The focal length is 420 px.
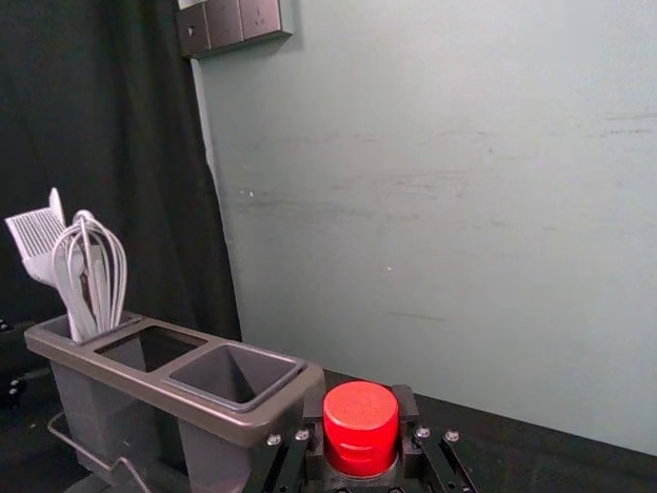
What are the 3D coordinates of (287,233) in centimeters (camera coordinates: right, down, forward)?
(-8.6, -2.8, 88.1)

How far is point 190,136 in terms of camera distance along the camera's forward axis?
89.3 centimetres

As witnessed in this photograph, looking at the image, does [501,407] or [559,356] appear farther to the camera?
[501,407]

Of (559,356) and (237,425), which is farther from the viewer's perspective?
(559,356)

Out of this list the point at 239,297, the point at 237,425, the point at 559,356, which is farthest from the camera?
the point at 239,297

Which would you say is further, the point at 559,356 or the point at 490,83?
the point at 559,356

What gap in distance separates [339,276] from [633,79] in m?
0.55

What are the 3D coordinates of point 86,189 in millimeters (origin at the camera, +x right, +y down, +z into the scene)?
(-472, -112, 807)

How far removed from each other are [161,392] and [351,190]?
0.60m

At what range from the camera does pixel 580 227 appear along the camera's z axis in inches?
23.36

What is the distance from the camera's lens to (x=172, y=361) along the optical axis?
24.1cm

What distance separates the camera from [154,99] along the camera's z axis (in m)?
0.85

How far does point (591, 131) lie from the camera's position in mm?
557

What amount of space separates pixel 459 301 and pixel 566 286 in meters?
0.17

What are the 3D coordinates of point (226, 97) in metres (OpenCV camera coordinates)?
(-0.214, -0.314, 0.873)

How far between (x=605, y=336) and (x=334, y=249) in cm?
47.6

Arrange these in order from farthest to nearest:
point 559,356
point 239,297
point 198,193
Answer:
point 239,297 > point 198,193 > point 559,356

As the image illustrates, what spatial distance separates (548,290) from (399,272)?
24.6 centimetres

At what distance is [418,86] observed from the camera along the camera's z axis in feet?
2.17

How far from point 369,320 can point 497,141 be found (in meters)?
0.41

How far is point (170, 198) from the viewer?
906 millimetres

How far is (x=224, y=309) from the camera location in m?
0.97

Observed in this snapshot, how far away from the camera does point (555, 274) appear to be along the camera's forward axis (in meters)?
0.63
